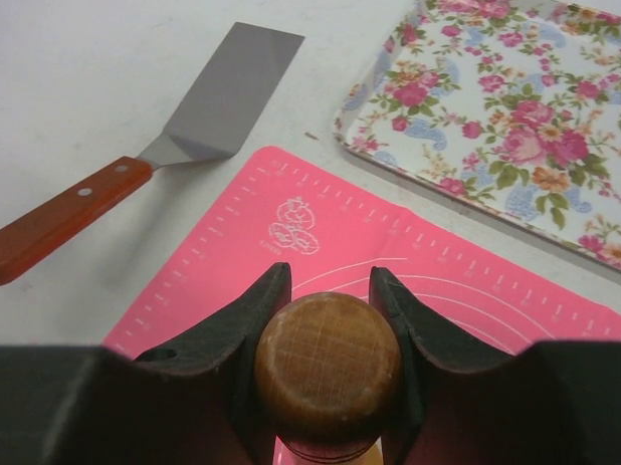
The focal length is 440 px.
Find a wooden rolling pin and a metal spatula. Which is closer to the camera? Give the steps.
Wooden rolling pin: at (328, 354), depth ≈ 7.9 cm
Metal spatula: at (215, 115), depth ≈ 35.8 cm
Comparison: 7.9 < 35.8
Answer: wooden rolling pin
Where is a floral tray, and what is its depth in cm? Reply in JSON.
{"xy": [577, 118], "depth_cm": 32.4}
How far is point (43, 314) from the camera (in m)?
0.295
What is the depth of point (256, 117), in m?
0.354
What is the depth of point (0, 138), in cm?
36.7
